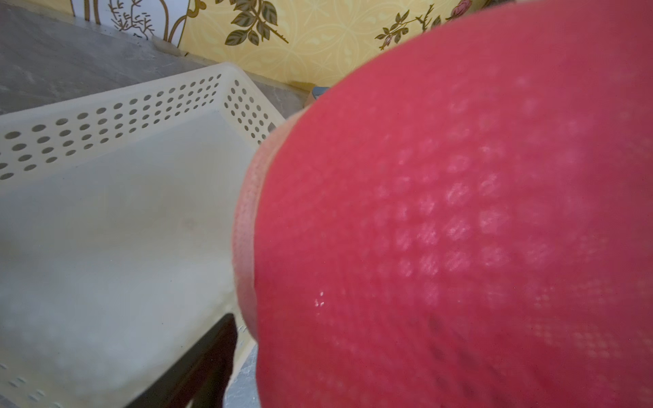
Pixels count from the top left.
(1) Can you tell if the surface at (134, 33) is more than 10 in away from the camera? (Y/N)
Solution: Y.
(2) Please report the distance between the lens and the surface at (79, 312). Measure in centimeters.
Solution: 20.3
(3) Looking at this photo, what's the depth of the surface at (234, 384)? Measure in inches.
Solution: 10.0
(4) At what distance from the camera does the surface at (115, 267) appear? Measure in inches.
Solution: 9.0
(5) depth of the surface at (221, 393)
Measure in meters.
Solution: 0.080
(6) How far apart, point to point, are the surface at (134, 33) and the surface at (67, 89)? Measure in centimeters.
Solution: 15.8
